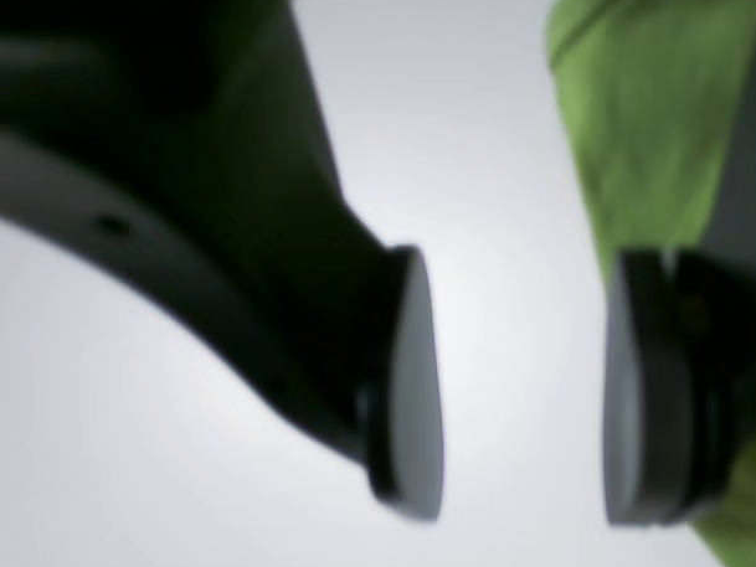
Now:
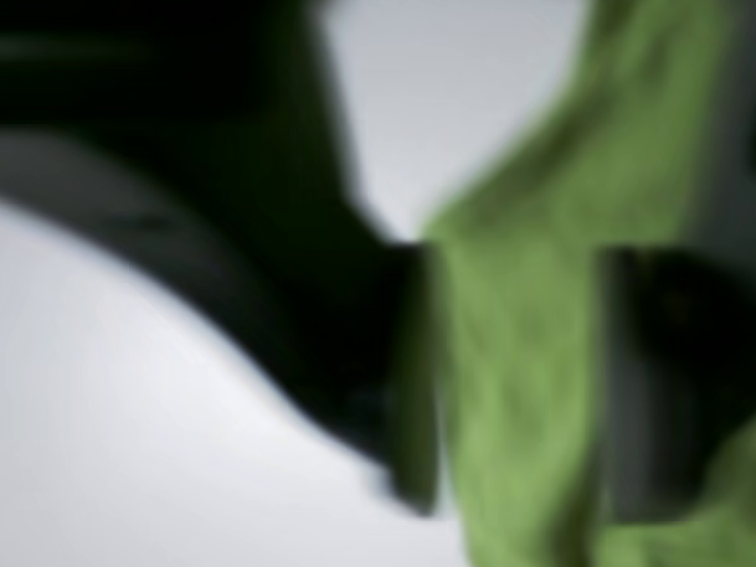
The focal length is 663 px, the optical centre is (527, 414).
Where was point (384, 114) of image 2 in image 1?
out of view
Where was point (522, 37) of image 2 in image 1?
out of view
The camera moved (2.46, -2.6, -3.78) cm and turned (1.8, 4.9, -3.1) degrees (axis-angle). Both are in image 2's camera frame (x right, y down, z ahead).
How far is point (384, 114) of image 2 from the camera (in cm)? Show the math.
Same point in image 1: out of view, so can't triangulate
Depth ≈ 20.8 cm
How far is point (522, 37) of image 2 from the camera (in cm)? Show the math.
Same point in image 1: out of view, so can't triangulate
Depth ≈ 19.8 cm
